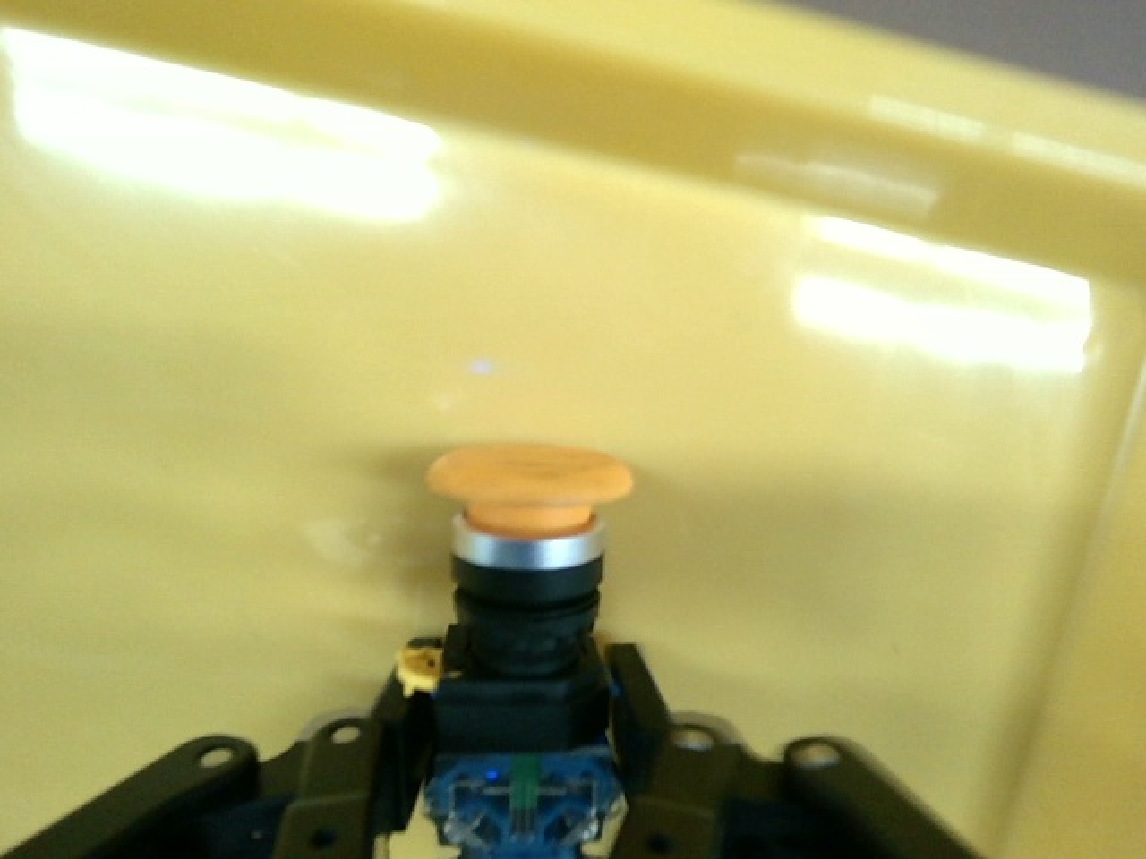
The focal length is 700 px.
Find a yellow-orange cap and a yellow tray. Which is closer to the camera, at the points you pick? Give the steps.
Yellow-orange cap: pixel (523, 491), depth ≈ 13.1 cm
Yellow tray: pixel (801, 263), depth ≈ 15.3 cm
Comparison: 13.1 < 15.3
Answer: yellow-orange cap
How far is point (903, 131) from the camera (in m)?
0.129
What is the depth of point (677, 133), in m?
0.132
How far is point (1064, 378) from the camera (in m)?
0.163
